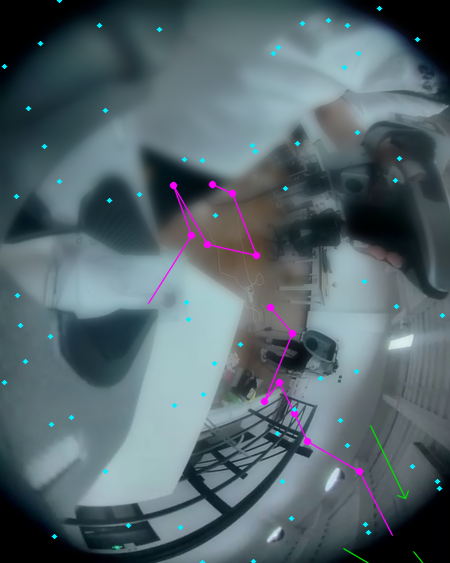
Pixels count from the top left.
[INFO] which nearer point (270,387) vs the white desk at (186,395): the white desk at (186,395)
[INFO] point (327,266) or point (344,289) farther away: point (344,289)
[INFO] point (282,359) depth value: 1.72 m
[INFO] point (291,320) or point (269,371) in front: point (269,371)
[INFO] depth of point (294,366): 1.55 m
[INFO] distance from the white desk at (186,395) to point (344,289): 5.04 m
